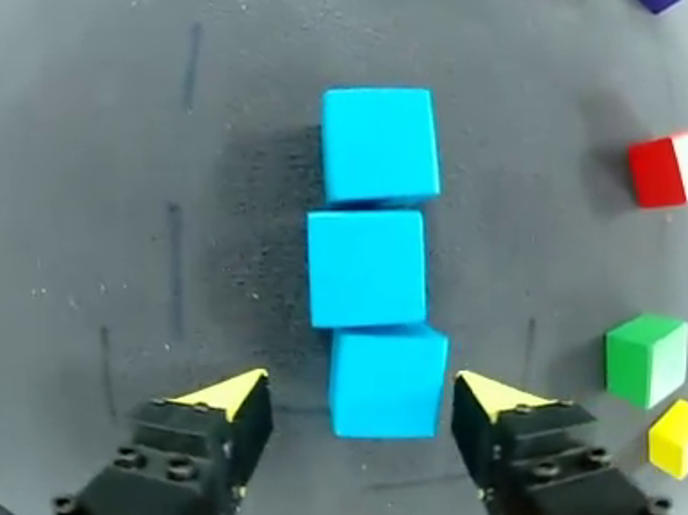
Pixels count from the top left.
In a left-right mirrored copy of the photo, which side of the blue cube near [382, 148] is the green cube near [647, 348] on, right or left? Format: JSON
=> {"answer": "left"}
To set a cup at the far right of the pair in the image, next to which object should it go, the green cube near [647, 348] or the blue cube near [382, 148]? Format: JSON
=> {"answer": "the green cube"}
